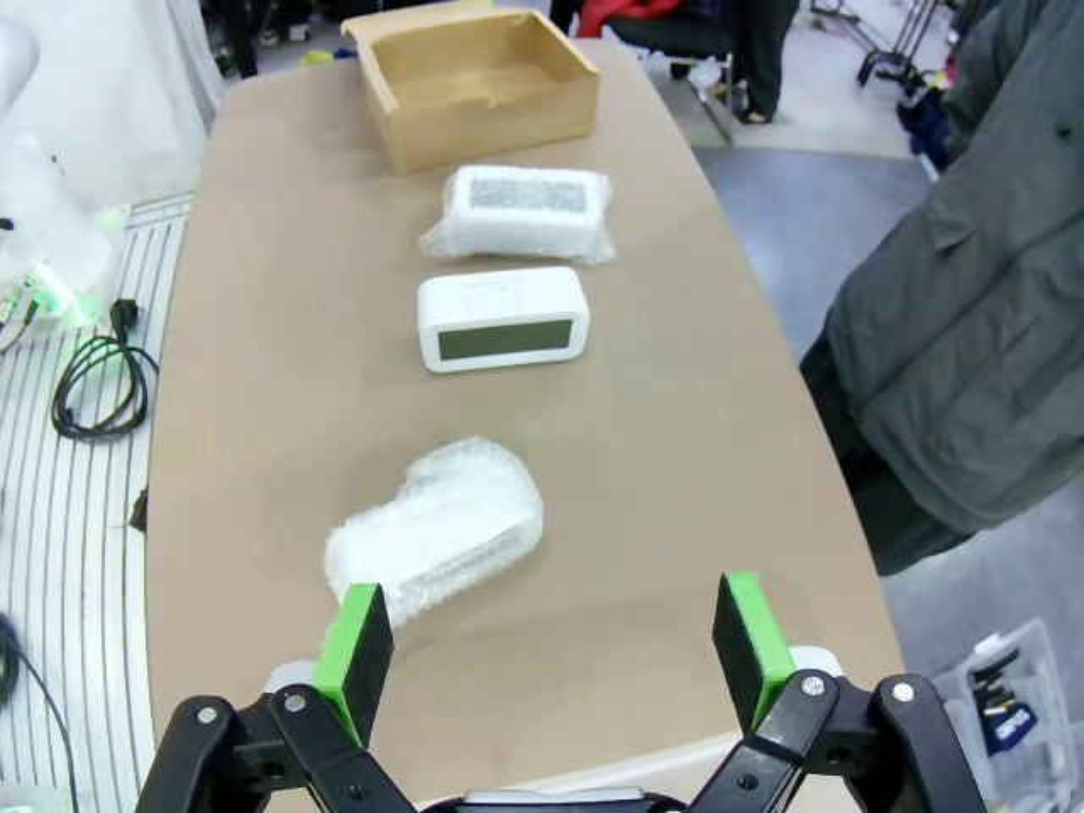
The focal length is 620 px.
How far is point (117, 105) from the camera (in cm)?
133.9
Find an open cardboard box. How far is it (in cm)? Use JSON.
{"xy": [471, 82], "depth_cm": 73.1}
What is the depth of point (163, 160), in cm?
158.3
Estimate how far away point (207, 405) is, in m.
0.49
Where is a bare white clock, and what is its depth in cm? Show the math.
Location: (503, 320)
Edge pixels: (419, 327), (588, 310)
Size in the image = sqrt((588 - 419)**2 + (327 - 310)**2) = 170 px
Real size ~ 13.2 cm
Distance from the camera = focal length * real size / size in the image = 620 * 13.2 / 170 = 48.1 cm
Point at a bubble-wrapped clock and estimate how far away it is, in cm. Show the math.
Location: (517, 210)
Edge pixels: (443, 211), (606, 215)
Size in the image = sqrt((606 - 443)**2 + (215 - 211)**2) = 163 px
Real size ~ 15.1 cm
Distance from the camera = focal length * real size / size in the image = 620 * 15.1 / 163 = 57.4 cm
